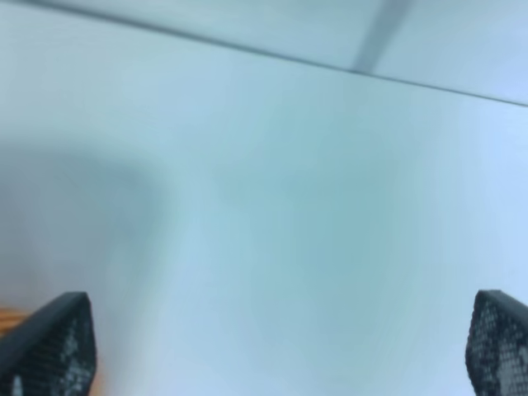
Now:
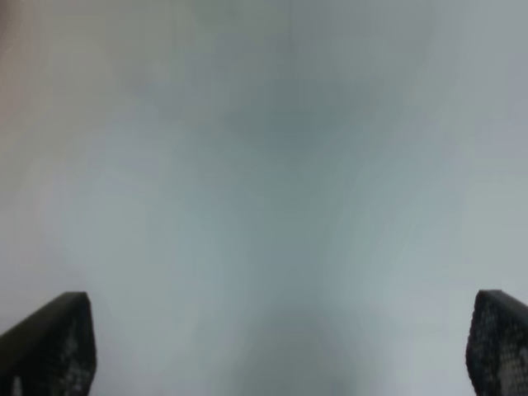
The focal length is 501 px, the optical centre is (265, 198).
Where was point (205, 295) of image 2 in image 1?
out of view
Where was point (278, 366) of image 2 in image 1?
out of view
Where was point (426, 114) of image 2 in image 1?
out of view
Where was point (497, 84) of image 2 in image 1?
out of view
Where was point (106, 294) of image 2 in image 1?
out of view
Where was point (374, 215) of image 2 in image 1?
out of view
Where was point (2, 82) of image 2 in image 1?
out of view
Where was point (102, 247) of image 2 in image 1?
out of view
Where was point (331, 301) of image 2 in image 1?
out of view
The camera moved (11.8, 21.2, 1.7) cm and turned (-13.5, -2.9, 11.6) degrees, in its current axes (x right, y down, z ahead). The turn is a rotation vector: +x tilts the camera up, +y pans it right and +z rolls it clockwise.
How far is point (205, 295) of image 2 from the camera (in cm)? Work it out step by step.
In image 1: out of view, so can't triangulate
Depth by eye ≈ 36.1 cm
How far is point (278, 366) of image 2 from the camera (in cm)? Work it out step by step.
In image 1: out of view, so can't triangulate
Depth by eye ≈ 36.7 cm
